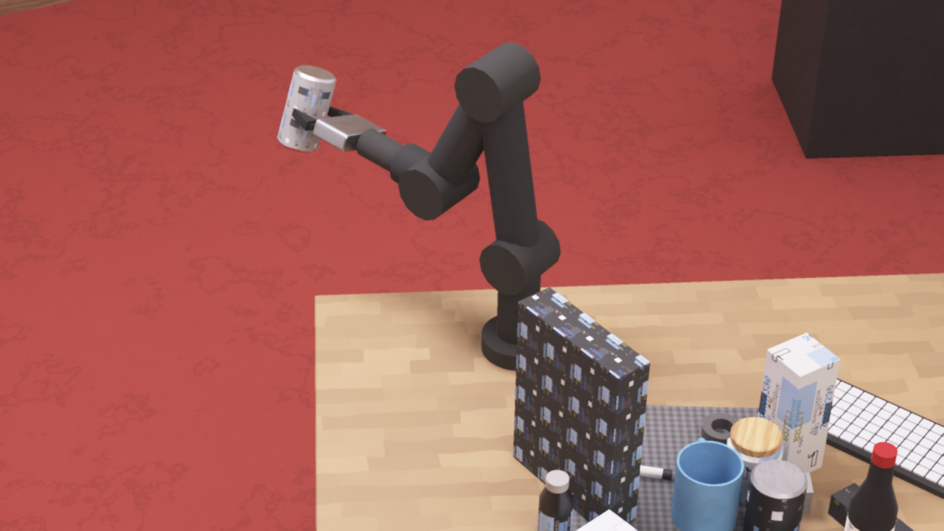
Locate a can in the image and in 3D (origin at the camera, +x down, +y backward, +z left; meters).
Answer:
[309, 102], at (-0.249, -2.660, 0.248)

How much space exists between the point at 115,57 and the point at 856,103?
76.97 inches

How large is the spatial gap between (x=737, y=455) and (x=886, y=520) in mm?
234

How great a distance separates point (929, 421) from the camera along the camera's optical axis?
2.512 metres

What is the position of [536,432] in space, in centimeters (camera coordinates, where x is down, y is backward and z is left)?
(22.9, -238.5, -8.8)

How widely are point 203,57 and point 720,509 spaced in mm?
2759

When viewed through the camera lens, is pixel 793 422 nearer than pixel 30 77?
Yes

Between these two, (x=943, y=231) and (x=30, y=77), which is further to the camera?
(x=30, y=77)

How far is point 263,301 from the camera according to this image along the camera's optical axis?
3.820 metres

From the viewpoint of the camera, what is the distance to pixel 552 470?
7.835 feet

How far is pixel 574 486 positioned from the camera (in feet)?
7.729

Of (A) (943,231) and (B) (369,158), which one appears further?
(A) (943,231)

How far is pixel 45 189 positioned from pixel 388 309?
5.582 ft

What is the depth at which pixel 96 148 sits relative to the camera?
431.7cm

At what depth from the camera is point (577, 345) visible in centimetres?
222.6

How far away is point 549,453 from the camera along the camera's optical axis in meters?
2.379

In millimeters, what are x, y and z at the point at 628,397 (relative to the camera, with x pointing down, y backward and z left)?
(167, -2209, -199)

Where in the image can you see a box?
(579, 405)

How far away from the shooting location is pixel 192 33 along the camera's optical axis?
15.759ft
